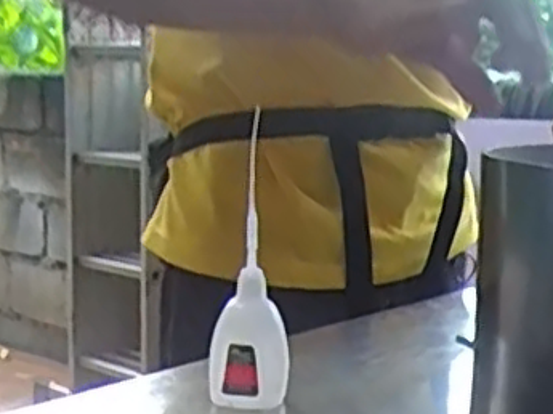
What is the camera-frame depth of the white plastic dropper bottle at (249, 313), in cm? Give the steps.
Opposite edges: (255, 107), (253, 410)
Actual span parallel to the image plane ≈ 17.1 cm
Span in the image = sqrt((255 - 253)^2 + (410 - 107)^2) = 303 px
Focal length ≈ 940 px
Distance = focal length * actual span / span in the image = 940 * 17.1 / 303 = 53.0 cm
